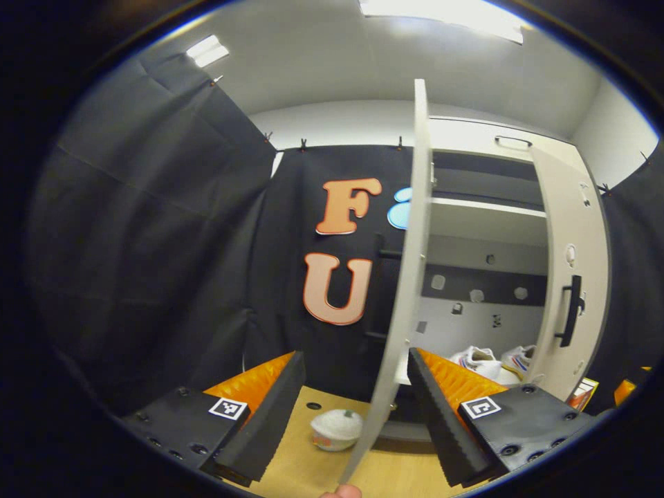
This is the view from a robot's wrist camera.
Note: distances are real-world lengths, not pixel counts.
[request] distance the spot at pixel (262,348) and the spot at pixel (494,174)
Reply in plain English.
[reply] They're about 1191 mm apart.
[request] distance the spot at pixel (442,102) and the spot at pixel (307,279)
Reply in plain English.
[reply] They're about 2119 mm apart.
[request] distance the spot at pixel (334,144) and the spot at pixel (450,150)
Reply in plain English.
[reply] They're about 860 mm apart.
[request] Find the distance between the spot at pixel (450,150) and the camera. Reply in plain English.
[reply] The spot at pixel (450,150) sits about 468 mm away.
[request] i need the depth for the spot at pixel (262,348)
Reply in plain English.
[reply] It's about 900 mm away.
